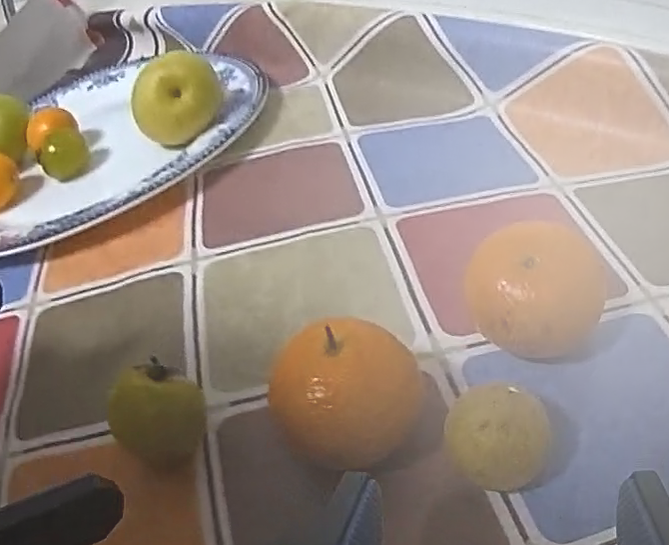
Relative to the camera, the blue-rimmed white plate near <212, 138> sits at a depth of 30.4 centimetres.
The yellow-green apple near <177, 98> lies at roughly 30.0 centimetres from the camera.
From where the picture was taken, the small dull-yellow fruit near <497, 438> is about 14.1 centimetres away.
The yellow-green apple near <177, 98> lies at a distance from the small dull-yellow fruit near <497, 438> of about 23.7 centimetres.
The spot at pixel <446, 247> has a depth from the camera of 22.8 centimetres.
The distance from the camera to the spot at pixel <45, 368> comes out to 21.4 centimetres.
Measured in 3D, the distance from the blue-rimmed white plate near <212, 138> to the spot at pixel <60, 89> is 19.7 centimetres.
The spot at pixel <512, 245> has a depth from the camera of 17.3 centimetres.
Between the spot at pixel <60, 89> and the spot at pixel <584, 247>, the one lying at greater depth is the spot at pixel <60, 89>.
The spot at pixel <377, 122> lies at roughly 31.2 centimetres from the camera.
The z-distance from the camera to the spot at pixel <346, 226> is 24.8 centimetres.
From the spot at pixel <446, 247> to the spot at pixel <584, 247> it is 6.7 centimetres.
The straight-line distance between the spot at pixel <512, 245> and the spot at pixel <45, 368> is 17.3 centimetres.
